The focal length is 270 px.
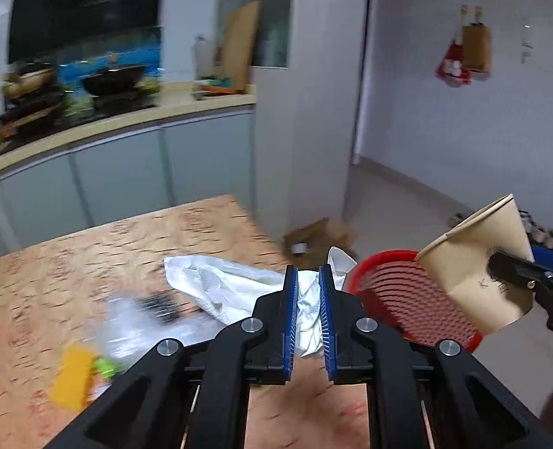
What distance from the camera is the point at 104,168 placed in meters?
0.813

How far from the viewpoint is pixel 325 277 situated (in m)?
0.114

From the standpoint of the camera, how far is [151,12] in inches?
35.26

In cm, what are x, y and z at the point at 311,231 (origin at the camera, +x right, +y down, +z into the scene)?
(15.0, 3.2, 116.9)

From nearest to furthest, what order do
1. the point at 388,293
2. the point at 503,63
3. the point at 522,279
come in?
the point at 522,279 → the point at 388,293 → the point at 503,63

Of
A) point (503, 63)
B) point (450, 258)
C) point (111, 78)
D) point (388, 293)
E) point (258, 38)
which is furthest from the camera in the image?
point (503, 63)

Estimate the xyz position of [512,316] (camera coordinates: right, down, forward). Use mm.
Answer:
(161, 69, 125)

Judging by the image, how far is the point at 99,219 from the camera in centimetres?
88.7

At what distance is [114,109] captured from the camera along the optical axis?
0.881 metres

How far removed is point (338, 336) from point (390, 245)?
59.04 inches

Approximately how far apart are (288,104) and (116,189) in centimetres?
70.1

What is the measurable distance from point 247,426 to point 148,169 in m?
0.938

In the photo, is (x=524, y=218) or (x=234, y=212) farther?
(x=524, y=218)

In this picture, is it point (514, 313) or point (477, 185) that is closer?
point (514, 313)

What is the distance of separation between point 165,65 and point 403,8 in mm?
1783

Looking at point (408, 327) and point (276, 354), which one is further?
point (408, 327)

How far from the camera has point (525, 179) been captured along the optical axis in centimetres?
115.9

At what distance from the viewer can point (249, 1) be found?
0.850 meters

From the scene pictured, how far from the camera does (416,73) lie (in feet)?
5.229

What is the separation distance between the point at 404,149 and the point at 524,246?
2.124 m

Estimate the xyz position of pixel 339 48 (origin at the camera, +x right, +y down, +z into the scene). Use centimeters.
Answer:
(20.8, -61.6, 77.9)

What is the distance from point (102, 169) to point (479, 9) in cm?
228.3

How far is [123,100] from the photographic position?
96.3 cm
